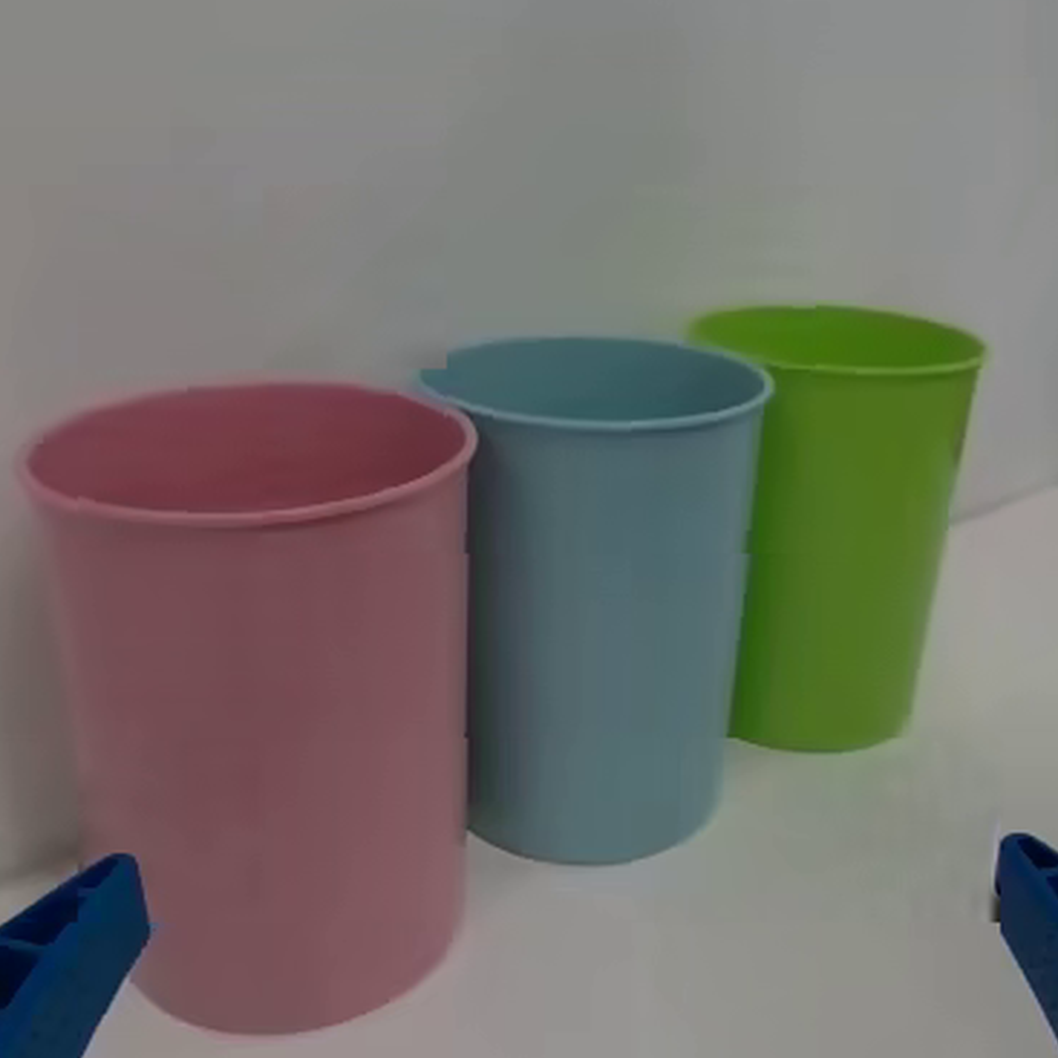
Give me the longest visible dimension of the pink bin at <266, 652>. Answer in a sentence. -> I'd guess 10.5 in.
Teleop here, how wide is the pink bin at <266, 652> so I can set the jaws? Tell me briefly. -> Just about 5.7 in.
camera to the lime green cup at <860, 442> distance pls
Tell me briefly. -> Estimated at 22.3 in.
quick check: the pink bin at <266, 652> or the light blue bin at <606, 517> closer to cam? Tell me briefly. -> The pink bin, by the look of it.
